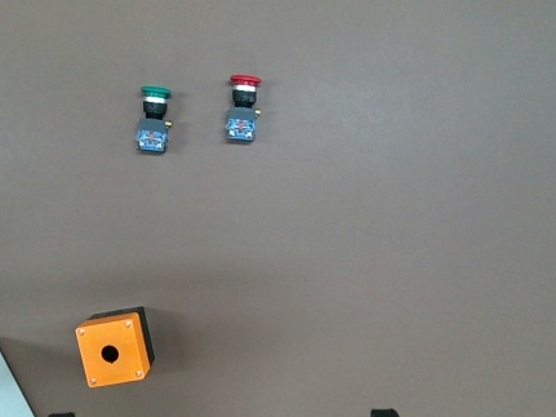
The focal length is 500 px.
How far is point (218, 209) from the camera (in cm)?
65.1
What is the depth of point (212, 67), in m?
0.628
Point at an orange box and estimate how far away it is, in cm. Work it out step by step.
Location: (115, 340)
Opposite edges: (108, 313), (123, 382)
Size in the image = √((123 - 108)² + (382 - 313)²) = 71 px
Real size ≈ 8.8 cm
Depth = focal length · real size / size in the image = 500 · 8.8 / 71 = 62.0 cm
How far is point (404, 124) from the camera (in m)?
0.632
